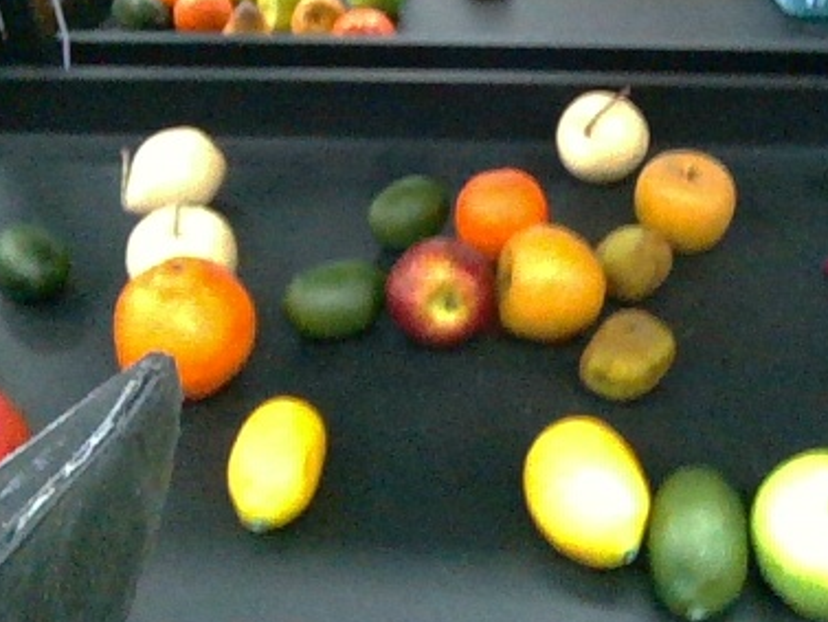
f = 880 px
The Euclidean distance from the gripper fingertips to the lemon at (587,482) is forty-four centimetres.
